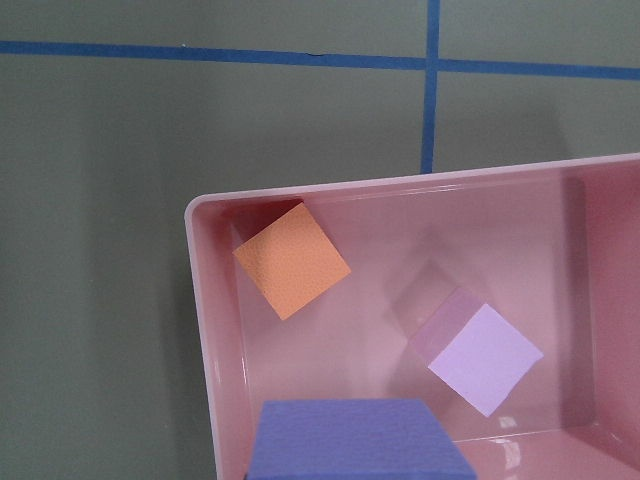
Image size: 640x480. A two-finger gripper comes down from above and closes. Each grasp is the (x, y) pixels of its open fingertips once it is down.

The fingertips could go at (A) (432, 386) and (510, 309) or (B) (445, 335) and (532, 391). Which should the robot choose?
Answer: A

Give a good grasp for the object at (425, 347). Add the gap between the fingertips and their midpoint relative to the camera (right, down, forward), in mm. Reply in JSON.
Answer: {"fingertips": [[437, 384], [506, 312]], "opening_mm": 78, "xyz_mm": [121, 85, 369]}

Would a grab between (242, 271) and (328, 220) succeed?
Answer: No

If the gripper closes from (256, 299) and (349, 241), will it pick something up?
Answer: Yes

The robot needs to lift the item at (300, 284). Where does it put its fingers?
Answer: [[257, 292], [333, 227]]

